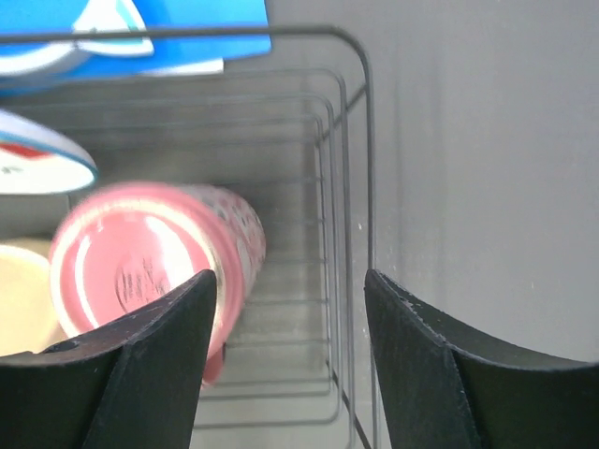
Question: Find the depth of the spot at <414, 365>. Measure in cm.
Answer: 9.0 cm.

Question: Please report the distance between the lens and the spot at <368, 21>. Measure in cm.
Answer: 28.6 cm.

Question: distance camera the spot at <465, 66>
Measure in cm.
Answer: 28.8 cm.

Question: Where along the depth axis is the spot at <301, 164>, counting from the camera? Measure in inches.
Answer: 11.4 in.

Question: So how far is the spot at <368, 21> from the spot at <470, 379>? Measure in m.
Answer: 0.294 m.

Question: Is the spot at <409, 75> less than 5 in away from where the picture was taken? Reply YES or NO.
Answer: NO.

